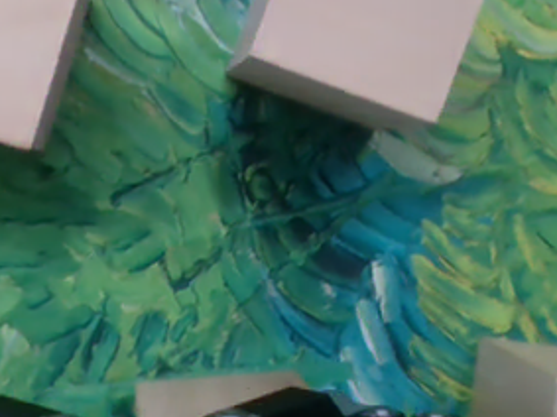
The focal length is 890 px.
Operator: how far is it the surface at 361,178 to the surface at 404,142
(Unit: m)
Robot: ~0.021m
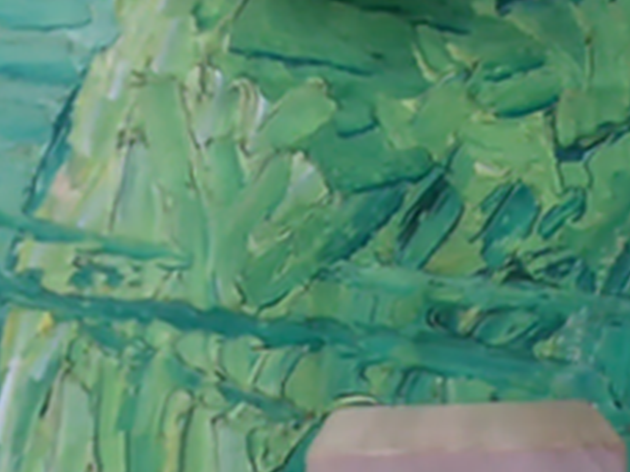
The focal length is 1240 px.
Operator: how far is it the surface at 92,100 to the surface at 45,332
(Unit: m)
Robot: ~0.055m
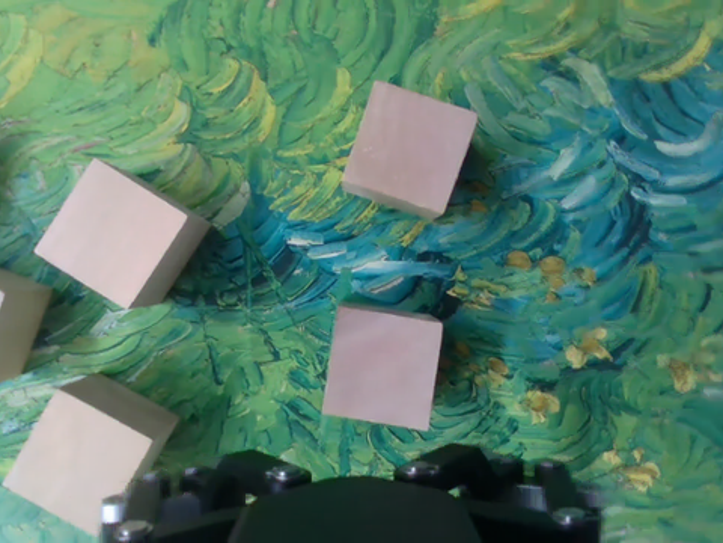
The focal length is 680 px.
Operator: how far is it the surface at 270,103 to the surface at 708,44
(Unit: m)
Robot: ~0.278m
